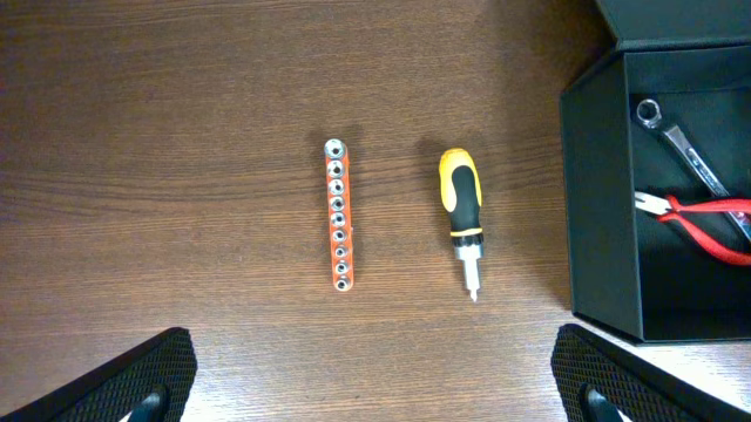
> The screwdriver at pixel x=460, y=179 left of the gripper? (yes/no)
no
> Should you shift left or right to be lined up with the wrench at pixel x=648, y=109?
right
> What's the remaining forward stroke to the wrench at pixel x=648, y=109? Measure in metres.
about 0.238 m
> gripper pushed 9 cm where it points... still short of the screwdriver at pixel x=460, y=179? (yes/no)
yes
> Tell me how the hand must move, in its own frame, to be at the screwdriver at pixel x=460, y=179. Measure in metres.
0.063 m right, 0.031 m down, 0.194 m forward
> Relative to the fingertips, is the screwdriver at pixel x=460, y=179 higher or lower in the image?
higher
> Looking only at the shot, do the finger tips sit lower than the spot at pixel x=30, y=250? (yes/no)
yes
